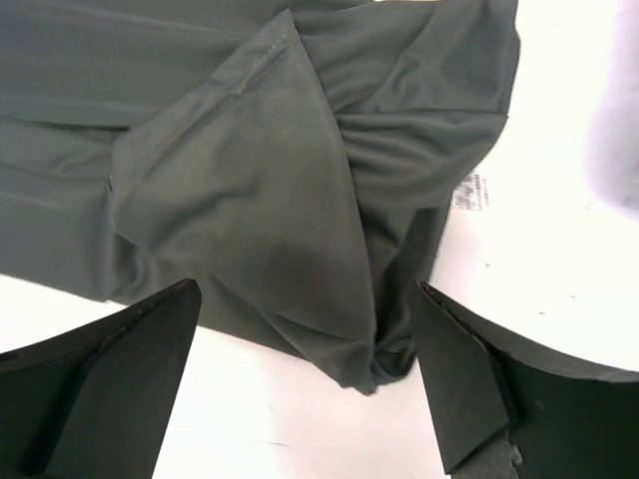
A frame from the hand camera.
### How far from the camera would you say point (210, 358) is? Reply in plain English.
The camera is 27.2 cm from point (210, 358).

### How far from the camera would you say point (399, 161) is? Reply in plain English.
The camera is 23.1 cm from point (399, 161).

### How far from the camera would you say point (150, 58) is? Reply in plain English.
The camera is 21.6 cm from point (150, 58).

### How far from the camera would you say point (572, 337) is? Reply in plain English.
The camera is 26.2 cm from point (572, 337).

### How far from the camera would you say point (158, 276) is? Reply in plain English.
The camera is 25.4 cm from point (158, 276).

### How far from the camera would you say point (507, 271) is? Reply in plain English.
The camera is 24.9 cm from point (507, 271).

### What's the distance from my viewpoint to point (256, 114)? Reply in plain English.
I'd say 22.4 cm.

